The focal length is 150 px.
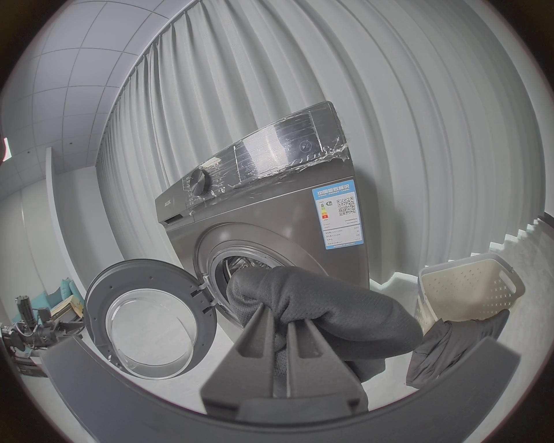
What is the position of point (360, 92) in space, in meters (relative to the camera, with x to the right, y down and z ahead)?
(0.411, -0.634, 0.538)

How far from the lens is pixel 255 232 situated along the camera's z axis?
31.6cm

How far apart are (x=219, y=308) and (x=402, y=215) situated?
995 mm

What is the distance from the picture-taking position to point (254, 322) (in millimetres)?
66

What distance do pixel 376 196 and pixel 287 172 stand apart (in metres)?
0.623

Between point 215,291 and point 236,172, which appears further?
point 215,291

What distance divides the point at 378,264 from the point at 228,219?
2.831 ft

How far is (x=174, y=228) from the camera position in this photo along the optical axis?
0.431m

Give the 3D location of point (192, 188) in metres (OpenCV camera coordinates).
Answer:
(-0.198, -0.075, 0.315)

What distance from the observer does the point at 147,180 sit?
1.219 m

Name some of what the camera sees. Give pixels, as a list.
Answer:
- garment (323, 308)
- basket (467, 288)

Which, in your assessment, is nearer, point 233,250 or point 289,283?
point 289,283

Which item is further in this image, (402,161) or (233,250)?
(402,161)

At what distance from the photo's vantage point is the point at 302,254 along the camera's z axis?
288mm

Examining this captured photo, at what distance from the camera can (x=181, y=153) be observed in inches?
37.21

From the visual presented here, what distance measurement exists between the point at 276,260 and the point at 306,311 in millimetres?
258

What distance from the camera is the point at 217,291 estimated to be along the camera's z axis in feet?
1.504

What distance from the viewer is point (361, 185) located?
0.692 m
